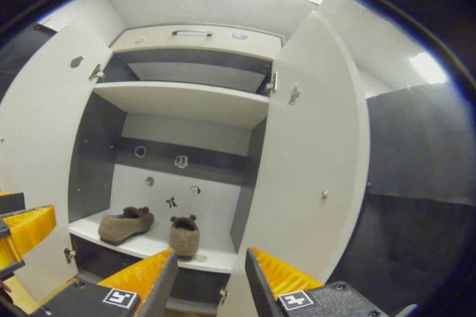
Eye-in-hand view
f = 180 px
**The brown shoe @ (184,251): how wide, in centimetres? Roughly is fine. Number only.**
7

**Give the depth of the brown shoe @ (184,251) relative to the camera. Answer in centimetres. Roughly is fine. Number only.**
39

